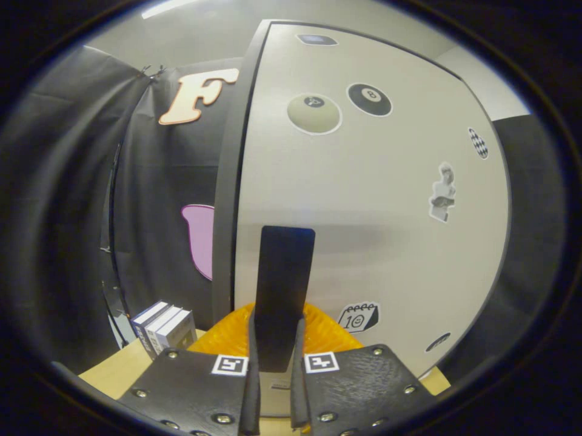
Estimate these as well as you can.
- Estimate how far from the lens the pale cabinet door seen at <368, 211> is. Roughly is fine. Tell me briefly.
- The depth is 0.15 m.
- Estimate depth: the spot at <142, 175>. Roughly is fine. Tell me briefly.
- The depth is 0.54 m.
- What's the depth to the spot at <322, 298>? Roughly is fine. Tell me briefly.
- 0.15 m or so.
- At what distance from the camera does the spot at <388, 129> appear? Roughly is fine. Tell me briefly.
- Maybe 0.15 m.
